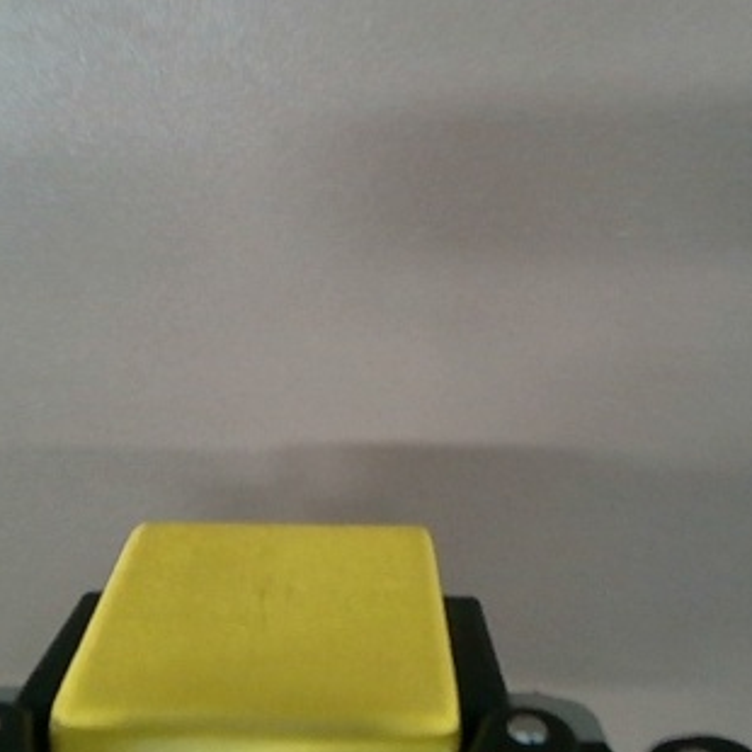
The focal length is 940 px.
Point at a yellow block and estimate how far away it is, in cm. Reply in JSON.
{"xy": [258, 721], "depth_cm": 11.0}
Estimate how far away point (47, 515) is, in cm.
21.6
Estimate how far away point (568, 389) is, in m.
0.196
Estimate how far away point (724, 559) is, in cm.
20.1
